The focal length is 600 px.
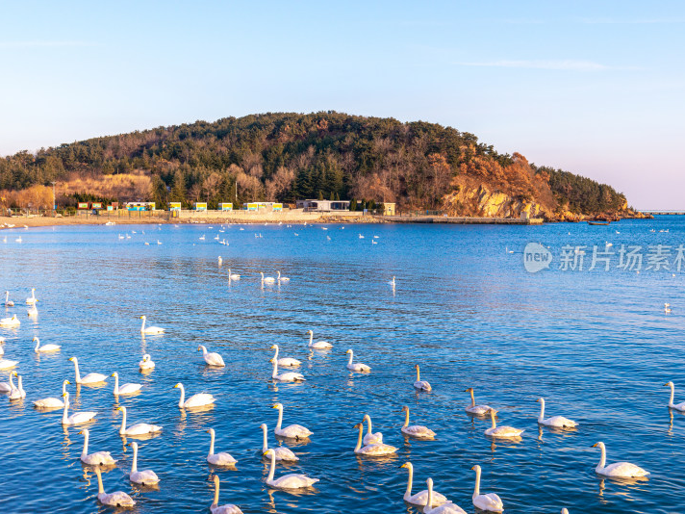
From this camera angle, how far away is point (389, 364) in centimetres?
2563

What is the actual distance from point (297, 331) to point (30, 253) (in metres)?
56.2

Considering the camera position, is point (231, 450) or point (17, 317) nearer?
point (231, 450)

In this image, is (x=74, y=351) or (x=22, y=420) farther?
(x=74, y=351)

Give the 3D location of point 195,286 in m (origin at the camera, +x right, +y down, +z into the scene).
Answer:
(-11.96, 2.40, 49.51)

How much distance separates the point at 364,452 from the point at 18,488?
8.62 m

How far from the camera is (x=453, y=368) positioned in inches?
980

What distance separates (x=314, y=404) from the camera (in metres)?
20.5

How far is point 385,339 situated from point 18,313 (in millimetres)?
22013

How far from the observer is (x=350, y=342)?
97.2ft

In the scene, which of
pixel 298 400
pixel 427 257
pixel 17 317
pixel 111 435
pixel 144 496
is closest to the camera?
pixel 144 496

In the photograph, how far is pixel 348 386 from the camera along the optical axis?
22.5m

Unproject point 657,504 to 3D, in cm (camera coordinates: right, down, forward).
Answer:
(741, 582, 1409)

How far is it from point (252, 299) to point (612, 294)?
27578 mm

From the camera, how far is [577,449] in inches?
665

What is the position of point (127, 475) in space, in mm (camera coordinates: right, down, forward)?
(-5409, 5512, 15306)

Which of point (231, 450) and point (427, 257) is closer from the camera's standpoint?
point (231, 450)

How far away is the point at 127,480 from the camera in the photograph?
15.1m

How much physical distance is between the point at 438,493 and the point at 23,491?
990cm

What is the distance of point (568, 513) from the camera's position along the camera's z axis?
41.9 ft

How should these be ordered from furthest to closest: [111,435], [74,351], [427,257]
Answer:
1. [427,257]
2. [74,351]
3. [111,435]

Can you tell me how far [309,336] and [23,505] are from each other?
59.1 ft

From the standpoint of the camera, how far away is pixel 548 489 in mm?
14686
